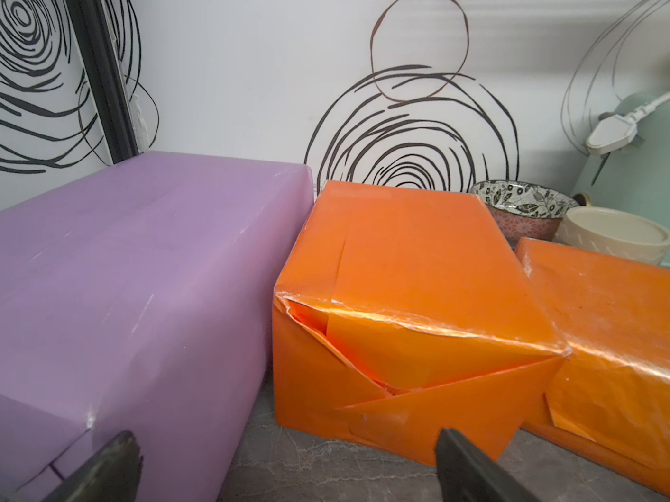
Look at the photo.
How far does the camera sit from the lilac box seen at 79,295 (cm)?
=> approximately 11.6 centimetres
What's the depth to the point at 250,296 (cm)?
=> approximately 17.3 centimetres
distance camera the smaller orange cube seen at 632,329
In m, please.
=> approximately 0.219 metres
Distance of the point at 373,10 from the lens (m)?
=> approximately 0.421 metres
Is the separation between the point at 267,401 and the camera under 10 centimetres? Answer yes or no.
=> no
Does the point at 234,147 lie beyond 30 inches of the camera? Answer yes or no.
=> no
